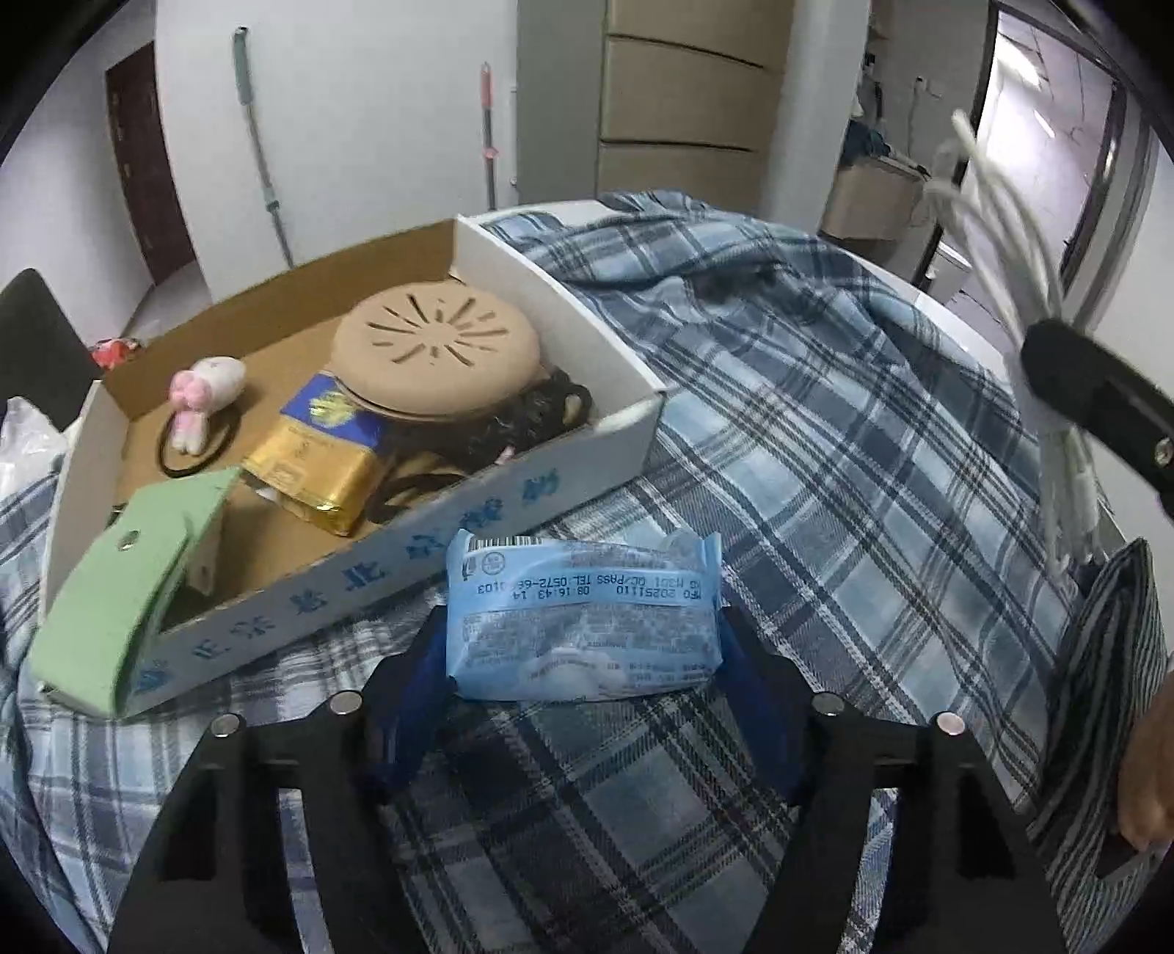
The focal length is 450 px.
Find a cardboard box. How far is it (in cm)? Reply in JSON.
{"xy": [287, 577], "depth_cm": 9.1}
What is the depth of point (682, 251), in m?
0.23
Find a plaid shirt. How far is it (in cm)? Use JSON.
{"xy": [862, 468], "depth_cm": 17.4}
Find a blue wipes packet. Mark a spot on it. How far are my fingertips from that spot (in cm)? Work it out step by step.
Where the fingertips would meet: pixel (585, 613), depth ~ 13.1 cm
Blue wipes packet: pixel (548, 621), depth ~ 10.3 cm
Ahead = object depth - fingertip depth = 10.3 - 13.1 = -2.8 cm
Right of the fingertips ~ -0.9 cm
Down from the fingertips ~ -0.5 cm
Total distance = sqrt(ahead**2 + right**2 + down**2) = sqrt((-2.8)**2 + (-0.9)**2 + (-0.5)**2) = 3.0 cm
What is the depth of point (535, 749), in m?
0.11
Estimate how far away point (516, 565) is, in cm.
10.6
